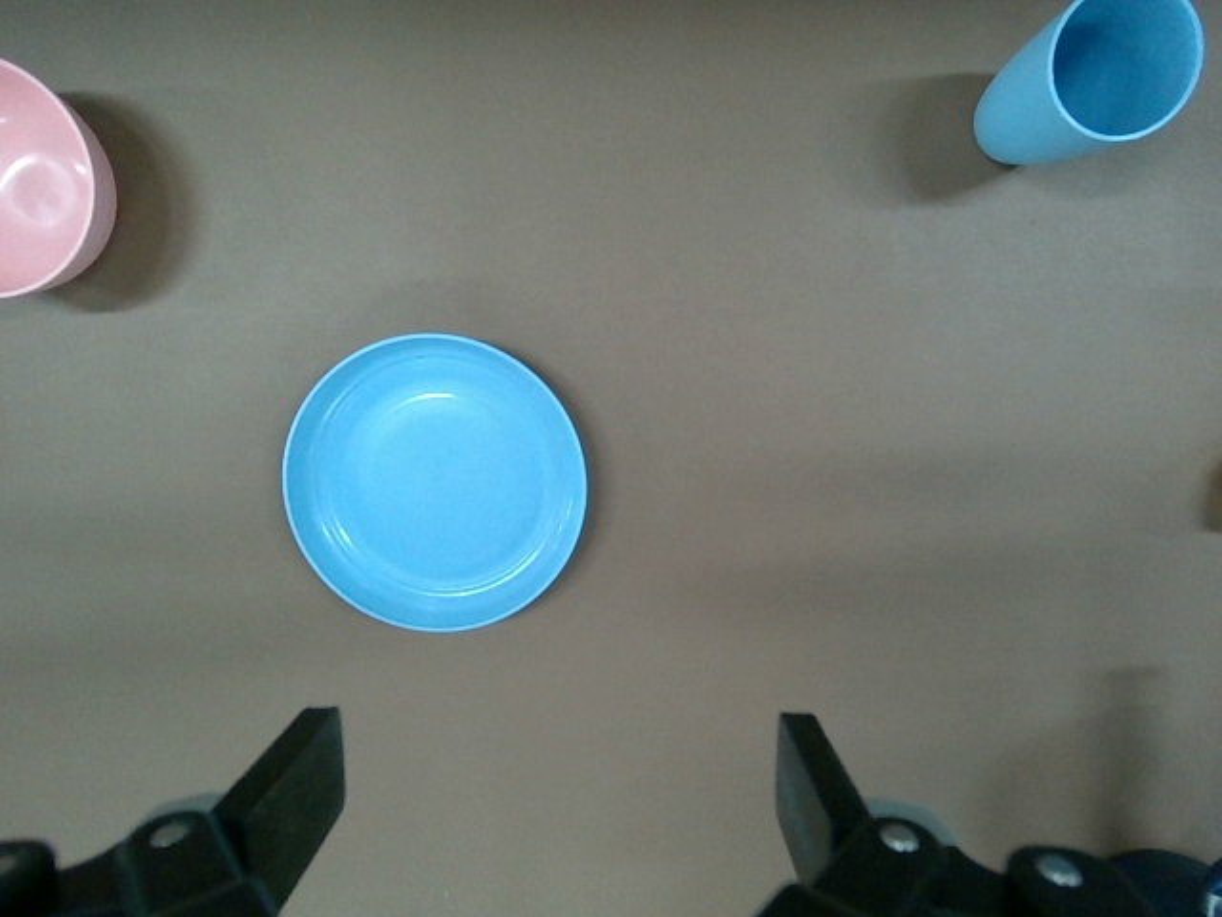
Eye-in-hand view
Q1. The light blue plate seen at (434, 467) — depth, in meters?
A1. about 0.505 m

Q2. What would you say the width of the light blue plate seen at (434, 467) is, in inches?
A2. about 7.9 in

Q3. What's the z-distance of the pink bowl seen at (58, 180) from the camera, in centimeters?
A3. about 46.6 cm

